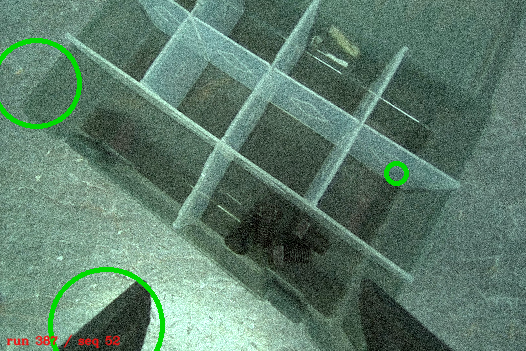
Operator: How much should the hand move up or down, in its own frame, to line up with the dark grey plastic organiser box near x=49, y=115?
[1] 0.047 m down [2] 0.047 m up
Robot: 2
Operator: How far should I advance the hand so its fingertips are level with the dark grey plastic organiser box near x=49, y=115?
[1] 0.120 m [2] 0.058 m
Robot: 1
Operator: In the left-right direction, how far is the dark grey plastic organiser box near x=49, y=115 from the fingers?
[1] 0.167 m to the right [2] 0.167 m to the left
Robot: 2
